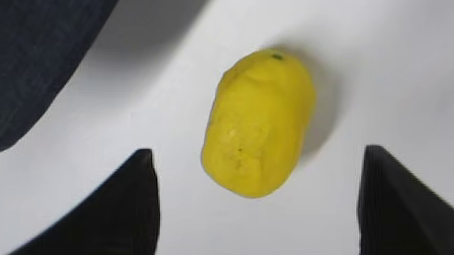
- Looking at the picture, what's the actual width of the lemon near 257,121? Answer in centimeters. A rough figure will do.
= 4
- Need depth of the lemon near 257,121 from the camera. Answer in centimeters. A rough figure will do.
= 18
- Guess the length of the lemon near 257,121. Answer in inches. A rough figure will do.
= 2
